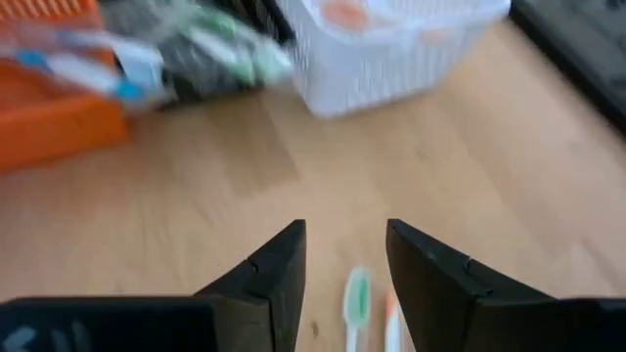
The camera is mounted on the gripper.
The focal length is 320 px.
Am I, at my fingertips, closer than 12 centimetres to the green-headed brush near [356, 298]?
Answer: Yes.
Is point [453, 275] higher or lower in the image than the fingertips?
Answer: Lower.
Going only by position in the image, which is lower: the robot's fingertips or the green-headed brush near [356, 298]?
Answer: The green-headed brush near [356, 298].
